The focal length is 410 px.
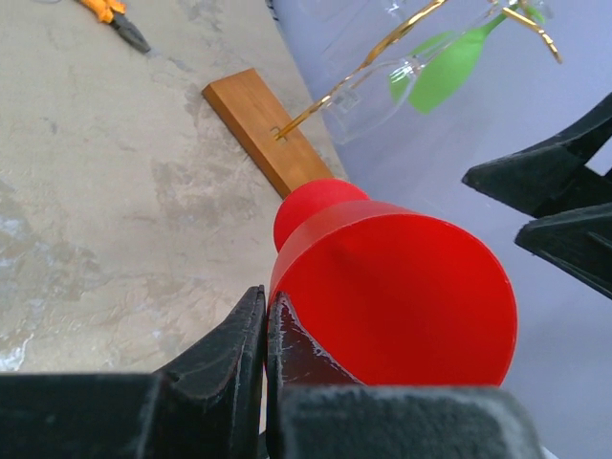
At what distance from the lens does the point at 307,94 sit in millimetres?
757

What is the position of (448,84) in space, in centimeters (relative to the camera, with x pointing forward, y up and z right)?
(53.2, 18.5, 18.1)

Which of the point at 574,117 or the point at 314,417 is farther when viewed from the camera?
the point at 574,117

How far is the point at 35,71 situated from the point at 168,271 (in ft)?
0.74

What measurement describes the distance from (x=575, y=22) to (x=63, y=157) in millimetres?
667

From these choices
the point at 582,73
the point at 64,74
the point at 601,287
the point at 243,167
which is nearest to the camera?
the point at 601,287

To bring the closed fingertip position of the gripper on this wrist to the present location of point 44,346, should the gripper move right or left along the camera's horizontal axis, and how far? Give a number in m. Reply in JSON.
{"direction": "left", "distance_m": 0.176}

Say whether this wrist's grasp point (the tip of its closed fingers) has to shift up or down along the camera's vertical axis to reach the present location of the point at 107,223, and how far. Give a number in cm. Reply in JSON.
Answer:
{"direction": "up", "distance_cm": 3.1}

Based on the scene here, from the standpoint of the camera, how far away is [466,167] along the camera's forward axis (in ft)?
2.23

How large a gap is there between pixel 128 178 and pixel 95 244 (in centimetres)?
8.3

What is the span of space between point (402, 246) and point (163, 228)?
30.2cm

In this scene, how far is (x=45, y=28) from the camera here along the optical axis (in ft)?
1.32

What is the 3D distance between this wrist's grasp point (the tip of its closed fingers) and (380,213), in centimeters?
5.0

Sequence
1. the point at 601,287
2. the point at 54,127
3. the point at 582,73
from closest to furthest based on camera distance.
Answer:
the point at 601,287 → the point at 54,127 → the point at 582,73

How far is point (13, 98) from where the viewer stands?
0.35 meters

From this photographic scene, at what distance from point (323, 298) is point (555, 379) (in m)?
0.62

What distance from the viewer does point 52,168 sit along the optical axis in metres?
0.35

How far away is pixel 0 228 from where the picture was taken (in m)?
0.30

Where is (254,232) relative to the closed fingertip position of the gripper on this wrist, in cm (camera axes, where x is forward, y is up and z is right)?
(35.4, 2.1, -4.9)

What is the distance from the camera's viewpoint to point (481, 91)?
2.157ft

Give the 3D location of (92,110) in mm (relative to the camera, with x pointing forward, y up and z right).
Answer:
(403, 120, -215)

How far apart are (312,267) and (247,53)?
58.6cm

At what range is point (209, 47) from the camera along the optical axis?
59.6cm

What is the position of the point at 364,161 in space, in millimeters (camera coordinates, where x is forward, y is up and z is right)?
(784, 129, 110)

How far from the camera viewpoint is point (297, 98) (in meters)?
0.72

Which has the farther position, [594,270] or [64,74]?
[64,74]
